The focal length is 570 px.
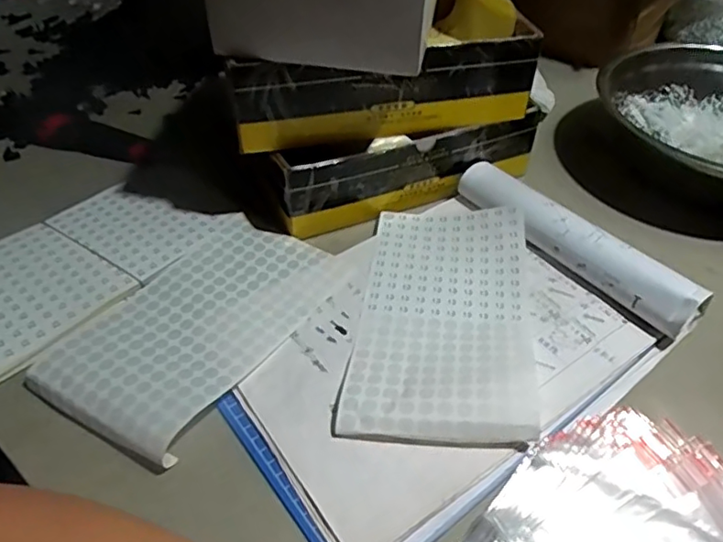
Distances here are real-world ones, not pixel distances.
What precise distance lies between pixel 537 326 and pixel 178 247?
11.42 inches

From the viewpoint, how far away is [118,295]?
0.437 meters

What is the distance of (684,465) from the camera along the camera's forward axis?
0.335 metres

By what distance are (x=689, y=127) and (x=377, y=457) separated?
17.57 inches

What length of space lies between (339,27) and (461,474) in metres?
0.308

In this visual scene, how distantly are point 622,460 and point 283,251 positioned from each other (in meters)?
0.288

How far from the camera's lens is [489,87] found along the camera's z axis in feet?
1.519

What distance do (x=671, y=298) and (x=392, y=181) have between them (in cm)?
23.2

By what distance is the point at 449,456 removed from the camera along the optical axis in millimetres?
353

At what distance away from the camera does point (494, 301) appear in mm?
434

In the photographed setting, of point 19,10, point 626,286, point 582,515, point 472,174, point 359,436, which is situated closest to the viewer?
point 582,515

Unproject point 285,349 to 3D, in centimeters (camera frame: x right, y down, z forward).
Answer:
(-5.4, 5.5, 40.7)

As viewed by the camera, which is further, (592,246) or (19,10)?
(19,10)

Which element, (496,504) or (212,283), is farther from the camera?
(212,283)

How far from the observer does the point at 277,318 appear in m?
0.423

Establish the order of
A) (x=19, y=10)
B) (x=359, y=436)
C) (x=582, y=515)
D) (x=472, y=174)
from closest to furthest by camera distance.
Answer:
(x=582, y=515) → (x=359, y=436) → (x=472, y=174) → (x=19, y=10)

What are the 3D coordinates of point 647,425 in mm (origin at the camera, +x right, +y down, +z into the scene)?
(176, 95, 350)

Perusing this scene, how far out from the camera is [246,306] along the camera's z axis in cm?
43.0

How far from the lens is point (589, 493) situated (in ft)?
1.077

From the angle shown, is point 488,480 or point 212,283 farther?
point 212,283

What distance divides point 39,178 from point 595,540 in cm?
56.7

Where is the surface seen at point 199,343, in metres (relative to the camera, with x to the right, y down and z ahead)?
(-0.112, 0.051, 0.401)

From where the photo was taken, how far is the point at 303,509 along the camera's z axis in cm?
33.3
